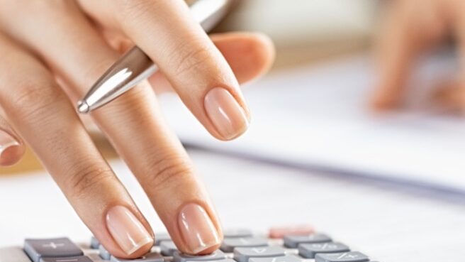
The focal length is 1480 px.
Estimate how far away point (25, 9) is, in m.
0.445
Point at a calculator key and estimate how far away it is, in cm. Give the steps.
Location: (49, 248)
Endpoints: (23, 248), (81, 248)
Span in pixels = 81 - 23 = 58 px
Actual span ≈ 1.4 cm
Depth = focal length * actual span / span in pixels = 1480 * 1.4 / 58 = 35.7 cm
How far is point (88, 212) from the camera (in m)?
0.374
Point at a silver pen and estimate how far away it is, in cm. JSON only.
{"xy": [142, 62], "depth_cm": 40.3}
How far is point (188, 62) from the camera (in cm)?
38.8
